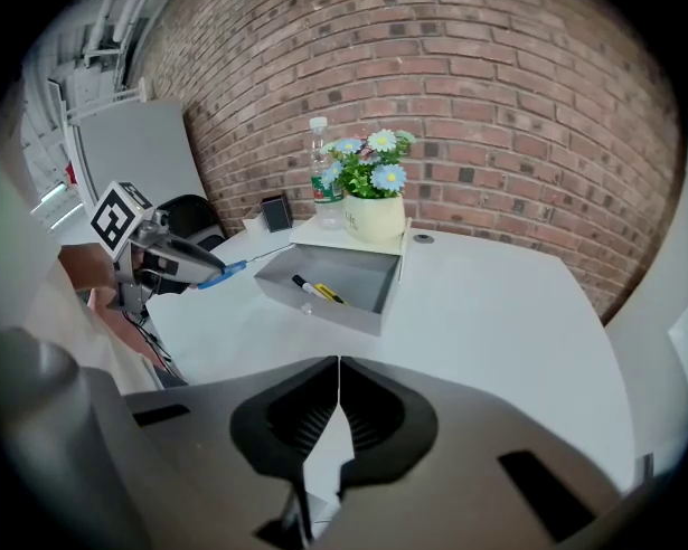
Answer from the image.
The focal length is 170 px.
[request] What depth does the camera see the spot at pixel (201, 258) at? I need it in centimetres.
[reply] Around 18.9 cm.
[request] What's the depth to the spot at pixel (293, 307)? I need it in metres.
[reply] Looks like 0.296 m.
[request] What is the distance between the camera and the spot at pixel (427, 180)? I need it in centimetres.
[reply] Maybe 41.6 cm.
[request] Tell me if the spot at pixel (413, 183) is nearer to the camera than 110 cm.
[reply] Yes.
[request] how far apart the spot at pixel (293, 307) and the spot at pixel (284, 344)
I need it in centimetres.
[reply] roughly 7.3 cm
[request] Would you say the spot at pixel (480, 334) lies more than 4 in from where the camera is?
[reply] Yes.
